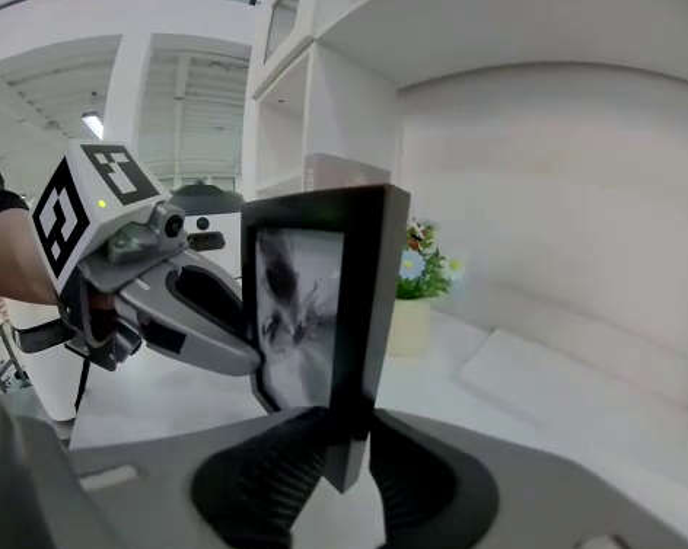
How far from the camera would you say the point at (x=298, y=284) is? No need to be exact.
Answer: Roughly 11 centimeters from the viewpoint.
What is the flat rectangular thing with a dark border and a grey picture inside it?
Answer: A picture frame
Taking the point at (x=276, y=424) as the closer one, how much farther is the pot at (x=410, y=318)? No need to be exact.
Answer: Approximately 19 centimeters.
Estimate the camera's range to the point at (x=484, y=299). No need to be exact.
Answer: It's about 38 centimeters away.
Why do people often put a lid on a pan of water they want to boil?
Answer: The lid traps heat and steam, so the water boils faster.
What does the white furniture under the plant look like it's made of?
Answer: It looks like smooth, white-painted board or laminate.
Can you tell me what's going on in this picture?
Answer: A gripper holds up a black picture frame over a white surface while a second gripper with patterned markers reaches in from the left, with a potted plant behind.
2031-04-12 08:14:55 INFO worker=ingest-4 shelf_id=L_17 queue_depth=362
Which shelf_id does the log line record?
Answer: L_17
